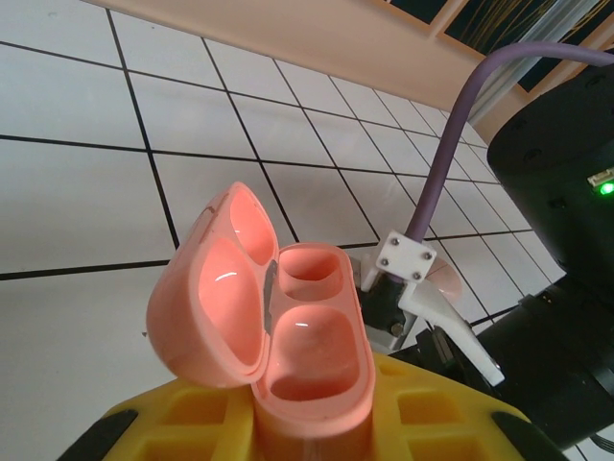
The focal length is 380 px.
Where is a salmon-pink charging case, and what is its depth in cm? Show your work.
Location: (310, 372)
Edges: (174, 257), (373, 385)
Size in pixels = sqrt((373 - 174)^2 + (385 - 257)^2) = 237 px
True size: about 4.1 cm
Distance = focal length * true size / size in pixels = 380 * 4.1 / 237 = 6.6 cm
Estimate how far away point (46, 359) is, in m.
0.177
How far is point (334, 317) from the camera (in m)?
0.078
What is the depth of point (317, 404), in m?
0.061
